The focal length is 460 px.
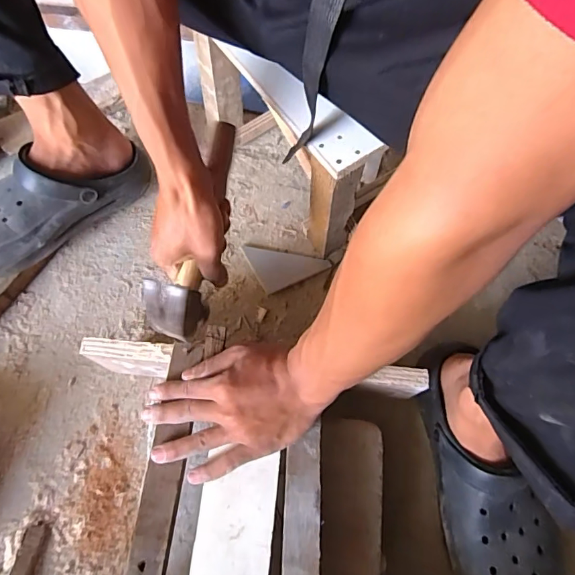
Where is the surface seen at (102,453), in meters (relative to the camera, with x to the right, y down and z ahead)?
(-0.217, 0.194, 0.549)

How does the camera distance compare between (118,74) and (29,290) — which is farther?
(29,290)

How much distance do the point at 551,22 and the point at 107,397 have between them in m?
0.573

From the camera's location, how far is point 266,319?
1.990 ft

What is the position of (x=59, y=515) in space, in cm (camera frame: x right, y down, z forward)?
(-25.7, 25.5, 52.7)

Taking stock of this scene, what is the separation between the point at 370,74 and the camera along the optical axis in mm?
317

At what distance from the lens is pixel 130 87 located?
34.8 centimetres

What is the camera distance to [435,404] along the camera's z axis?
0.509 m

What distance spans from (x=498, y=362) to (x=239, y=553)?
27.2 cm

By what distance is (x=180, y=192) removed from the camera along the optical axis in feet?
1.303

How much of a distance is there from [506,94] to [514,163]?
0.081ft

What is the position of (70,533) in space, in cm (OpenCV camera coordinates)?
(-24.1, 27.2, 52.0)

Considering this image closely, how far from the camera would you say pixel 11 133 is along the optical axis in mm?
679

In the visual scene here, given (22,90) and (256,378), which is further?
(22,90)

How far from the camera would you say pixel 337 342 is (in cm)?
30.0

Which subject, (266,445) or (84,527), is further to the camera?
(84,527)

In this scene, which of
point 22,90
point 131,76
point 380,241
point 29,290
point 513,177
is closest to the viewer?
point 513,177

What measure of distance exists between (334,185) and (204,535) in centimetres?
34.5

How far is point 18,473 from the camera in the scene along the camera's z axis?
1.774 ft

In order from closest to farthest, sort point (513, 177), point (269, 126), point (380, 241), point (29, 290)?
point (513, 177) → point (380, 241) → point (29, 290) → point (269, 126)

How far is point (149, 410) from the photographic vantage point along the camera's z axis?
0.432 metres

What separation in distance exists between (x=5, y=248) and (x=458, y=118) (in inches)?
21.40

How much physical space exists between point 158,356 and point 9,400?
0.773 feet
